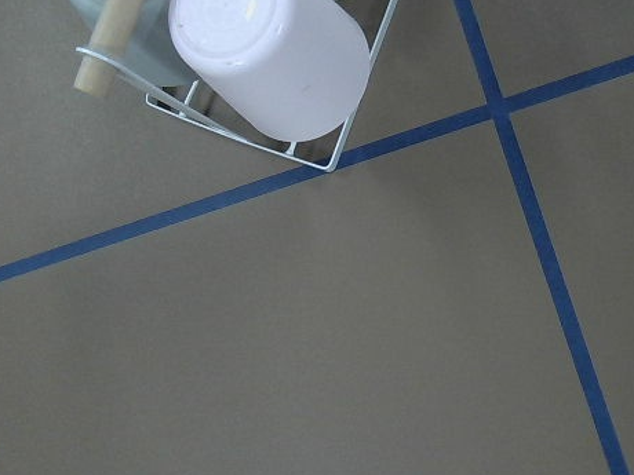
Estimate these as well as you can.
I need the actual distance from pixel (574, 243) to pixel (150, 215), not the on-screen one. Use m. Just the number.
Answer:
0.273
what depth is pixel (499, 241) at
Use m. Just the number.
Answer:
0.388
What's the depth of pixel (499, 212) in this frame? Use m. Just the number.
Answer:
0.389
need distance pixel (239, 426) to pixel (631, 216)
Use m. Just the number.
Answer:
0.277
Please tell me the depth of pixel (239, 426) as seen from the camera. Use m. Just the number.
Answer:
0.422
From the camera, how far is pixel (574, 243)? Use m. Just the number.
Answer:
0.379
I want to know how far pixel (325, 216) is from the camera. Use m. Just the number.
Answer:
0.412
